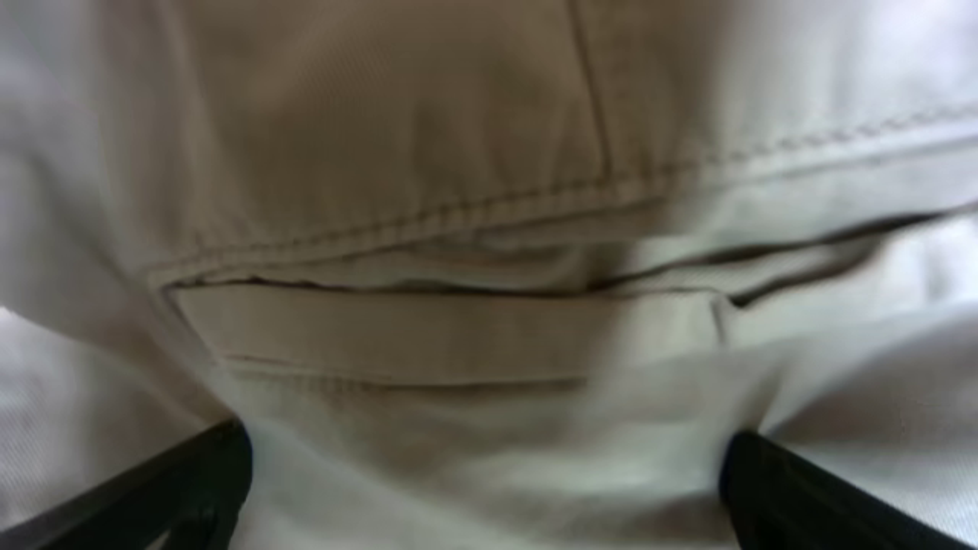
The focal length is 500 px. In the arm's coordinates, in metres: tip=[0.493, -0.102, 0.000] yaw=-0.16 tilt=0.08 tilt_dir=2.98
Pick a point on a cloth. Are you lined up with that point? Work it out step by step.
Cloth: pixel (527, 242)
Spot straight below the gripper: (486, 451)
Gap right in the image ≈ 0.006 m
Gap up in the image ≈ 0.043 m
Image right, in the arm's axes = (cos(yaw), sin(yaw)) = (cos(-0.16), sin(-0.16)) = (0.987, -0.159)
Image up, in the arm's axes = (-sin(yaw), cos(yaw)) = (0.159, 0.987)
Move = gap right × image right + gap up × image up = 0.006 × (0.987, -0.159) + 0.043 × (0.159, 0.987) = (0.013, 0.041) m
Target = tip + move = (0.493, -0.102) + (0.013, 0.041) = (0.506, -0.061) m
Length of the move = √(0.013² + 0.041²) = 0.043 m
Lined up (within 0.02 m)? 0.043 ≥ 0.02, so no
